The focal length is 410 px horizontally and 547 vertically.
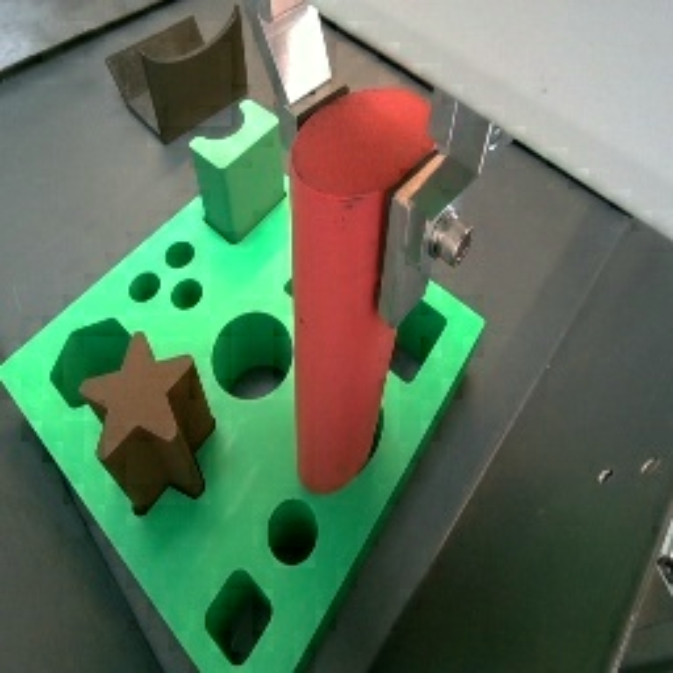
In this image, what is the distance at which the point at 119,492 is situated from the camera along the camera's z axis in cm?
22.5

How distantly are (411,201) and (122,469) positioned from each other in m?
0.162

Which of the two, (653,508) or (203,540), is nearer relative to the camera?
(653,508)

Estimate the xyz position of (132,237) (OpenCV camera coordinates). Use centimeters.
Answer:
(-18.5, -7.2, 38.6)

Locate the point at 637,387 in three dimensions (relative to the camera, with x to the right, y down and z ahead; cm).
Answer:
(14.7, 1.7, 19.3)

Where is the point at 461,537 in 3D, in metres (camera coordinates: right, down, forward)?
(0.081, 0.091, 0.252)

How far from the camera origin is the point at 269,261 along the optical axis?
1.007ft

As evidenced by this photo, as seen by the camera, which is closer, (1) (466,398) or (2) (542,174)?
(1) (466,398)

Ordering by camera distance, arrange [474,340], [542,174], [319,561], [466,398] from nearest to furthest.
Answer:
[319,561]
[474,340]
[466,398]
[542,174]

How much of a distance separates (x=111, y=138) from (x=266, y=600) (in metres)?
0.423

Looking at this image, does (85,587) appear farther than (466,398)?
No

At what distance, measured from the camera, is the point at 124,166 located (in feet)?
1.423

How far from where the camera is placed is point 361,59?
0.547 meters

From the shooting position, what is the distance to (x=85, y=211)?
15.80 inches

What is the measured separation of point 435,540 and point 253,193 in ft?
0.732

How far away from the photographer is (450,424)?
0.998ft

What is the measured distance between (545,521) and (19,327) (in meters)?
0.390

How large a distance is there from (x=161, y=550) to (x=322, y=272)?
0.151 m

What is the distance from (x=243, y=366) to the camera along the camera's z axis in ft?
1.026

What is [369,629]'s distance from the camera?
0.241m

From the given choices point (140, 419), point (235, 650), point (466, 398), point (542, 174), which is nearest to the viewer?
point (140, 419)

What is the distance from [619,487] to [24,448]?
0.336 meters

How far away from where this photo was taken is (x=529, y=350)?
0.336 metres
